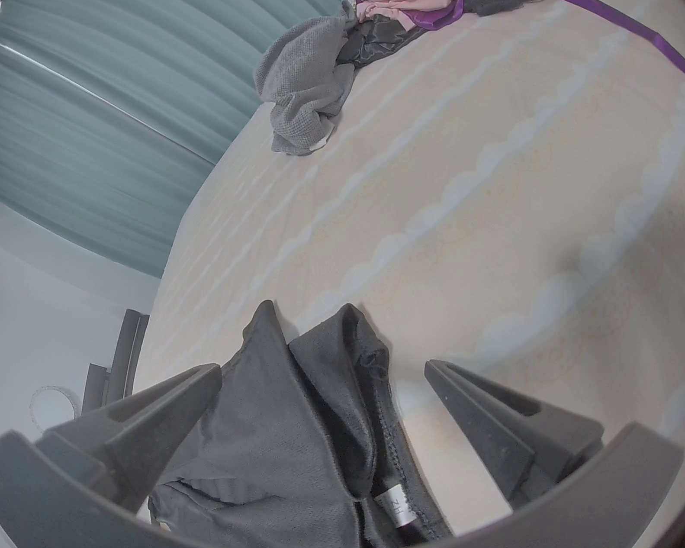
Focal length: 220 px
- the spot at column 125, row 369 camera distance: 140.8 cm
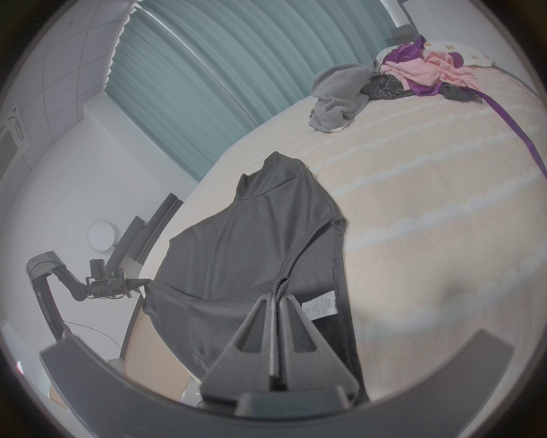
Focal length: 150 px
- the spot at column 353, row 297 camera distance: 10.3 cm
